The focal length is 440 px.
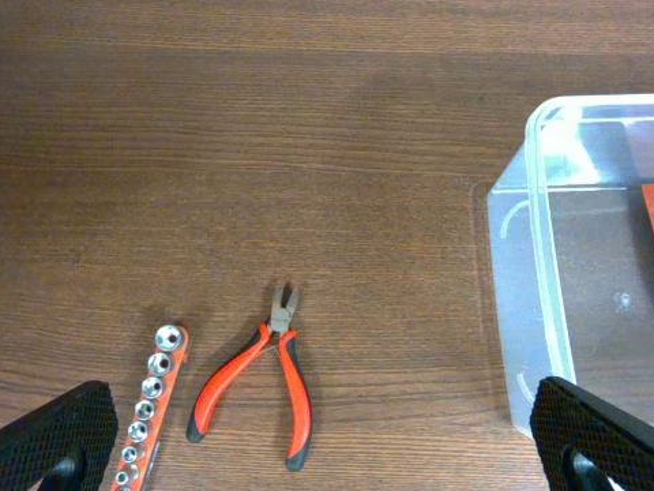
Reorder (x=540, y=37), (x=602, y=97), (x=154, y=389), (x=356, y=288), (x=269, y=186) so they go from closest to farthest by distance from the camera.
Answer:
(x=602, y=97) → (x=154, y=389) → (x=356, y=288) → (x=269, y=186) → (x=540, y=37)

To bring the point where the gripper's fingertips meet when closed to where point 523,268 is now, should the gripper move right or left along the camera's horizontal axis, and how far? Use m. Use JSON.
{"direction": "right", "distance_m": 0.106}

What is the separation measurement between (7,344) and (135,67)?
224mm

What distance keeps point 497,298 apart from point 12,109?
0.39 meters

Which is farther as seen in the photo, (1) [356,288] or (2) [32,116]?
(2) [32,116]

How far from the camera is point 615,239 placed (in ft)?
1.00

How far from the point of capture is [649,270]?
299 mm

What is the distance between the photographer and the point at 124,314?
297mm

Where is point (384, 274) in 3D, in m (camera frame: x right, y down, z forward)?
(0.039, 0.020, 0.301)

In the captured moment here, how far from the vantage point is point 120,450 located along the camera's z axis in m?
0.27

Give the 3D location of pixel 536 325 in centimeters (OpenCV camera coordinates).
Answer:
(10.0, 3.8, 21.0)

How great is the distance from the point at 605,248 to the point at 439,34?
0.20m

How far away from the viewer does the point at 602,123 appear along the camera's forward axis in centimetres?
23.4

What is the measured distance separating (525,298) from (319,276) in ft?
0.42

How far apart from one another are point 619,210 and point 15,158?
443 millimetres

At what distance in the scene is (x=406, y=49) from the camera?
35.0 centimetres

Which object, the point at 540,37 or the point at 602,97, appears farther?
the point at 540,37

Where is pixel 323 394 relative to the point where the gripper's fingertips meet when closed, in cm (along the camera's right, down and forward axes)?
(-0.1, 6.1, 18.6)

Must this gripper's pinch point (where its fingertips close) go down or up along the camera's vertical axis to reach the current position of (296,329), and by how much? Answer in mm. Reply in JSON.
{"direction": "down", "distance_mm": 21}

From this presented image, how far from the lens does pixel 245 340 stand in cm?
29.1

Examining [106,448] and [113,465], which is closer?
[106,448]

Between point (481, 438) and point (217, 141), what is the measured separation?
0.27 meters

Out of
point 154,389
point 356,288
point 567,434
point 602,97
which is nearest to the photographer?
point 567,434

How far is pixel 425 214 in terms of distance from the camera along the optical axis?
313 mm

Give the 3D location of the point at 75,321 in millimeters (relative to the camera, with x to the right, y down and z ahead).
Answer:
(-169, 51, 296)

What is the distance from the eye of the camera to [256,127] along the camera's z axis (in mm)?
333

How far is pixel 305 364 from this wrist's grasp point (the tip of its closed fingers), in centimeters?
19.6
